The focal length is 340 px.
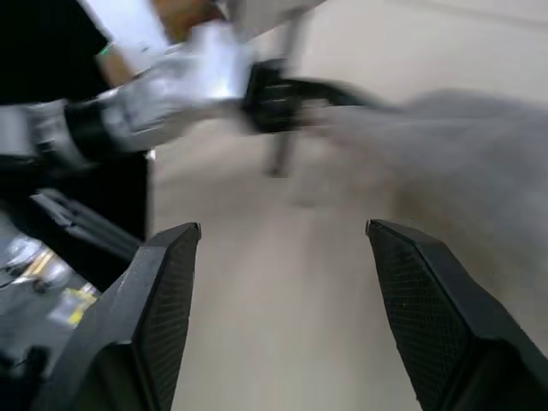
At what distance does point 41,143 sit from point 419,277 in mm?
320

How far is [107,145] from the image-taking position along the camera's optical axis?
293mm

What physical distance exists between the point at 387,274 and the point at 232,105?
0.633 ft

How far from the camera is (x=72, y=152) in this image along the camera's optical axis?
0.956 feet

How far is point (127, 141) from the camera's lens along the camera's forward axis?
292mm

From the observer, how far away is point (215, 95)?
0.245m

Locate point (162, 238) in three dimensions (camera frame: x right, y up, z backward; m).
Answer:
(-0.026, -0.008, -0.082)

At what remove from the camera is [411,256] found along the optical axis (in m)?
0.076

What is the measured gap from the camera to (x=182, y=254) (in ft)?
0.269

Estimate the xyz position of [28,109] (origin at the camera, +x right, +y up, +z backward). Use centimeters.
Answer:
(-21.1, 8.5, -29.2)

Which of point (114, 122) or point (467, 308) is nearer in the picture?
point (467, 308)

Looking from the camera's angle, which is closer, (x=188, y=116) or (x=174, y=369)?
(x=174, y=369)

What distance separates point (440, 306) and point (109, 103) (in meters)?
0.295

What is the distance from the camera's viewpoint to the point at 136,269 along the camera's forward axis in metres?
0.069

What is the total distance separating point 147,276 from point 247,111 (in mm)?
204

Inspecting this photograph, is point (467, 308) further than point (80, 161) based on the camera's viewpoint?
No

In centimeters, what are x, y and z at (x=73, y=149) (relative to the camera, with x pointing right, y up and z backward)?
(-17.1, 4.9, -29.0)

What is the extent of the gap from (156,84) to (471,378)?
267 mm

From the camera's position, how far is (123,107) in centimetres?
27.7

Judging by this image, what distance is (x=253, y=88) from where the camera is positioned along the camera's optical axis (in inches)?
9.58
